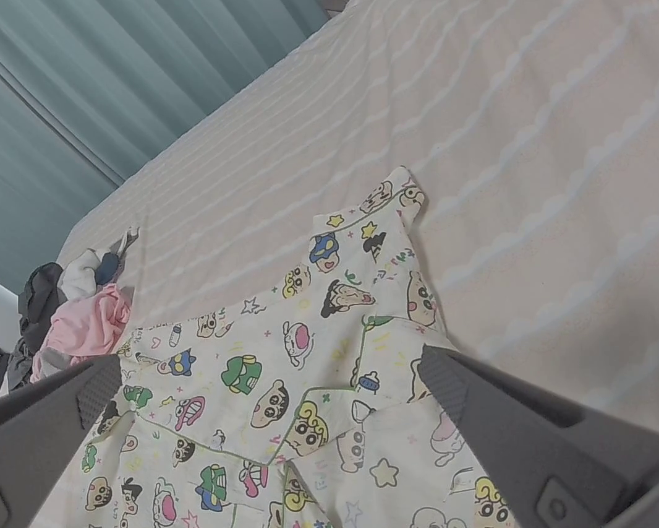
(1) Out of the spot at column 322, row 279 and the spot at column 345, row 467, which is closer in?
Solution: Looks like the spot at column 345, row 467.
(2) How do the spot at column 536, row 44 and the spot at column 292, row 130 compare, which is closer to the camera?
Solution: The spot at column 536, row 44 sits closer.
(3) The spot at column 221, row 145 or the spot at column 304, row 160, which one's closer?
Solution: The spot at column 304, row 160, I think.
(4) Tell me how far into the scene the spot at column 538, row 34 sits, measured from the camera. Measure in centimetres.
Solution: Roughly 28.7 cm.
(5) I need the actual distance from the spot at column 536, row 44 to the spot at column 538, row 34, not the on-screen one. Measure in centimetres.
Solution: 1.6 cm
